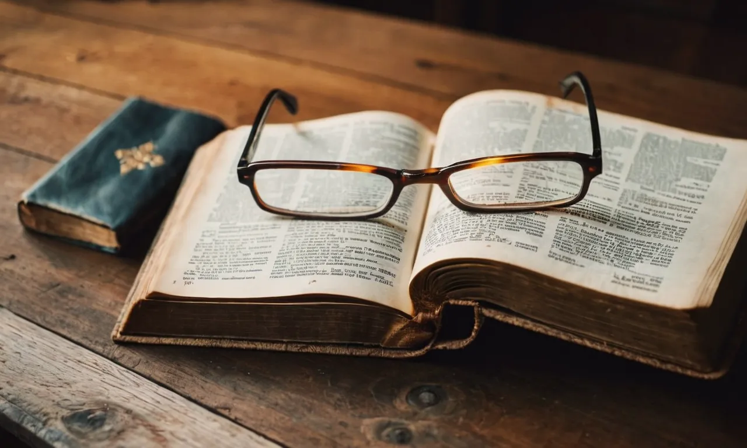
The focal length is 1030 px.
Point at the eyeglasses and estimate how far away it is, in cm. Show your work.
Position in the image: (389, 182)
Edges: (243, 182), (601, 170)
Size in the image = √((601 − 243)² + (182 − 170)²) = 358 px
True size ≈ 13.7 cm
Depth = focal length × true size / size in the image = 1030 × 13.7 / 358 = 39.4 cm
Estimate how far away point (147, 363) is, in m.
0.378
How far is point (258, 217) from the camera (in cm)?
40.0
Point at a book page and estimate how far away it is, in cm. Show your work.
Position in the image: (304, 244)
Edges: (156, 275), (427, 163)
Size in the image = √((427 − 156)² + (275 − 163)²) = 293 px
True size ≈ 11.1 cm
Depth = focal length × true size / size in the image = 1030 × 11.1 / 293 = 39.0 cm
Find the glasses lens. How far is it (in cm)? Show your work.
Position in the image: (323, 191)
Edges: (255, 187), (390, 195)
Size in the image = √((390 − 255)² + (195 − 187)²) = 135 px
True size ≈ 5.3 cm
Depth = focal length × true size / size in the image = 1030 × 5.3 / 135 = 40.4 cm
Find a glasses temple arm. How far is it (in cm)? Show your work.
Position in the image: (589, 103)
Edges: (572, 73), (600, 156)
Size in the image = √((600 − 572)² + (156 − 73)²) = 88 px
True size ≈ 3.6 cm
Depth = focal length × true size / size in the image = 1030 × 3.6 / 88 = 42.1 cm
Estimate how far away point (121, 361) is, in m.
0.379
